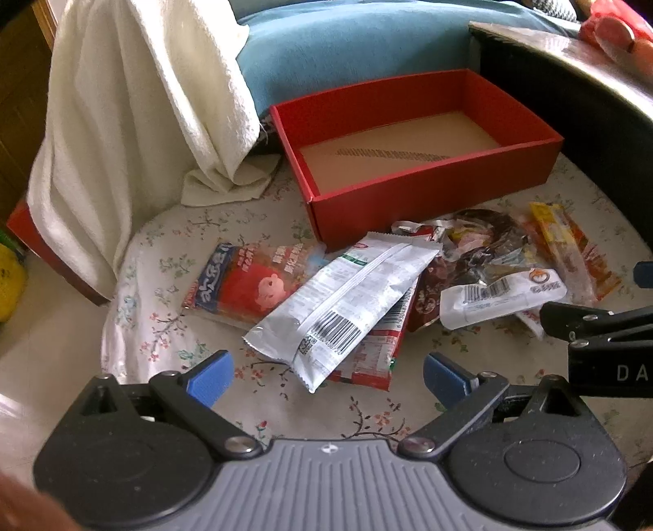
The 3D distance between pixel x=249, y=143 and pixel x=432, y=181 comes to 7.3 in.
In this image, the depth of pixel x=249, y=143 is roughly 11.2 in.
From the look of it, pixel x=432, y=181 is 9.1 in from the camera.
The distance from the camera to pixel x=269, y=92 comes out to 11.6 in.
